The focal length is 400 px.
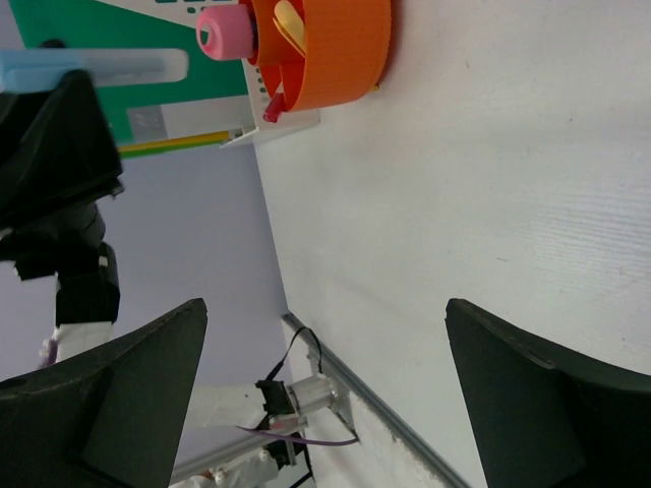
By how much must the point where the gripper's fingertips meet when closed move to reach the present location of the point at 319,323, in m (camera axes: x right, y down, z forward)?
(-0.019, 0.128, 0.636)

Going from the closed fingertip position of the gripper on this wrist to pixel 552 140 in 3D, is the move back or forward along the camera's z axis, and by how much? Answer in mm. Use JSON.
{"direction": "forward", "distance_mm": 95}

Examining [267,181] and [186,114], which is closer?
[186,114]

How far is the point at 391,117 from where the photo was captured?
1.292 feet

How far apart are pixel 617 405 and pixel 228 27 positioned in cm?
35.4

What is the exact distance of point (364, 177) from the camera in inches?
18.59

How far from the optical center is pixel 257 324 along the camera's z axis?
102.9 cm

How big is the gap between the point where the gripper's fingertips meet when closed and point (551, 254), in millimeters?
191

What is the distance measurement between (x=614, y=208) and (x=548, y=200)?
4.2cm

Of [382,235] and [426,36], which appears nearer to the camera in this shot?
[426,36]

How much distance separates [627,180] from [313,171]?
45.1 cm

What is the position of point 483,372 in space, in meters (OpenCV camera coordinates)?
(0.044, 0.036, 0.113)

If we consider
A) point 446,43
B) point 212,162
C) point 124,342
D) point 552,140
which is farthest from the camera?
point 212,162

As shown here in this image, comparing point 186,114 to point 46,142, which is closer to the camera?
point 46,142

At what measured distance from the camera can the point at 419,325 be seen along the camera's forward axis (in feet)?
1.456

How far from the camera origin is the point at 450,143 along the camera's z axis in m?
0.327

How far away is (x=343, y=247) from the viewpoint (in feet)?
1.917

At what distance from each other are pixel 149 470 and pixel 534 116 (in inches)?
10.63

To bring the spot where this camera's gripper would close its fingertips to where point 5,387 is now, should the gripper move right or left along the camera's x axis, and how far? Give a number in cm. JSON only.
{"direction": "left", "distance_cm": 5.7}

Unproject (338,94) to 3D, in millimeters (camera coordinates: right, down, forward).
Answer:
(7, -135, 353)

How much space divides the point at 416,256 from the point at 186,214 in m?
0.648

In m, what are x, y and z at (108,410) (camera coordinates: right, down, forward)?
(-0.047, 0.034, 0.083)

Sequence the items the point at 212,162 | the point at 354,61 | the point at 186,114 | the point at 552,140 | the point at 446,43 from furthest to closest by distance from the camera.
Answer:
the point at 212,162, the point at 186,114, the point at 354,61, the point at 446,43, the point at 552,140

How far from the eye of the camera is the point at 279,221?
2.865ft

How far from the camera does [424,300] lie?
1.383 ft

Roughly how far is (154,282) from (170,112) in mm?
503

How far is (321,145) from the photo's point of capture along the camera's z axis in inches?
22.15
